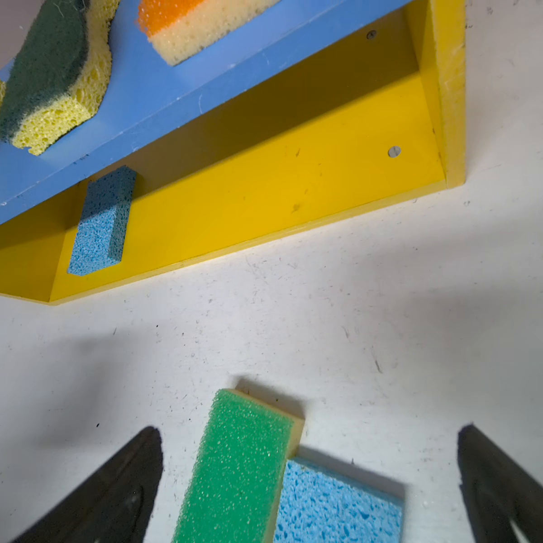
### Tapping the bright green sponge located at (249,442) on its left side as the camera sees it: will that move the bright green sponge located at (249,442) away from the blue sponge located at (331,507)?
no

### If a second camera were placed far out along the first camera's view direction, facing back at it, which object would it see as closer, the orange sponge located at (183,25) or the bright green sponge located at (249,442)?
the bright green sponge

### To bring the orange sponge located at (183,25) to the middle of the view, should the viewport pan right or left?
left

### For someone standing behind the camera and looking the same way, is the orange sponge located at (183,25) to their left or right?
left

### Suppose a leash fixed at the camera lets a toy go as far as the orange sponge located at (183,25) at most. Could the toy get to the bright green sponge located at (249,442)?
no

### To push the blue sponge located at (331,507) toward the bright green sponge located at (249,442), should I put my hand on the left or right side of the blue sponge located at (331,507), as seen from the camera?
right

